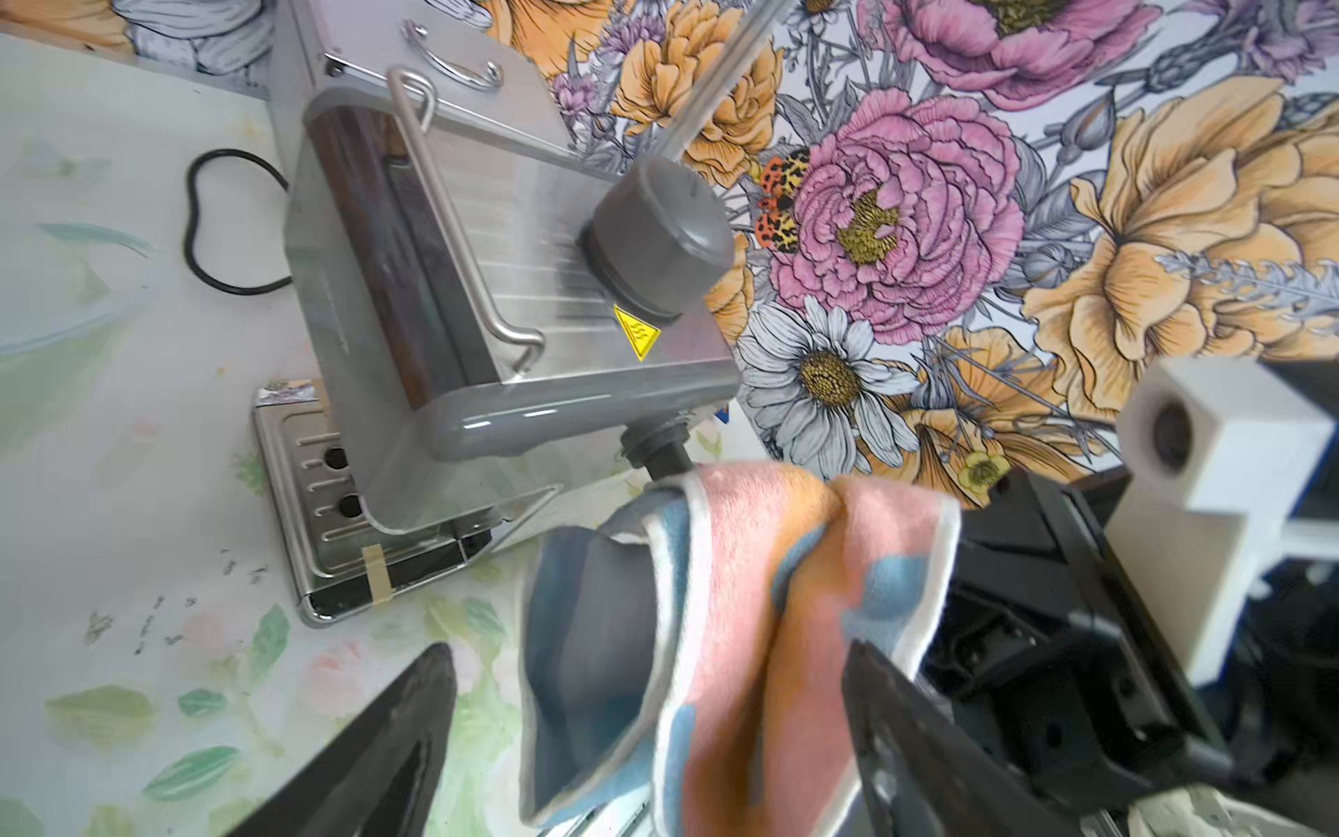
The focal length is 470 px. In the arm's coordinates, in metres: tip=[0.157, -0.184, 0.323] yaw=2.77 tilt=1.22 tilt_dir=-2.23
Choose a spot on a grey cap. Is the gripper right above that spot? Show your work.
Grey cap: at (657, 239)
Going straight down, the gripper lands at: (344, 747)
Gap right in the picture ≈ 0.022 m
Gap up in the picture ≈ 0.186 m
Picture right, in the arm's axes = (cos(yaw), sin(yaw)) = (cos(2.77), sin(2.77)) = (-0.932, 0.363)
Picture up, in the arm's axes = (-sin(yaw), cos(yaw)) = (-0.363, -0.932)
Move = gap right × picture right + gap up × picture up = 0.022 × (-0.932, 0.363) + 0.186 × (-0.363, -0.932) = (-0.088, -0.165) m
New position = tip + move = (0.157, -0.184) + (-0.088, -0.165) = (0.069, -0.349) m
Length of the move = √((-0.088)² + (-0.165)²) = 0.187 m
Lined up (within 0.02 m)? 0.187 ≥ 0.02, so no
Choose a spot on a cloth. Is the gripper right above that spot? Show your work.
Cloth: at (694, 612)
Going straight down, the gripper lands at: (344, 747)
Gap right in the picture ≈ 0.032 m
Gap up in the picture ≈ 0.021 m
Picture right, in the arm's axes = (cos(yaw), sin(yaw)) = (cos(2.77), sin(2.77)) = (-0.932, 0.363)
Picture up, in the arm's axes = (-sin(yaw), cos(yaw)) = (-0.363, -0.932)
Move = gap right × picture right + gap up × picture up = 0.032 × (-0.932, 0.363) + 0.021 × (-0.363, -0.932) = (-0.037, -0.008) m
New position = tip + move = (0.157, -0.184) + (-0.037, -0.008) = (0.120, -0.192) m
Length of the move = √((-0.037)² + (-0.008)²) = 0.038 m
Lined up (within 0.02 m)? 0.038 ≥ 0.02, so no
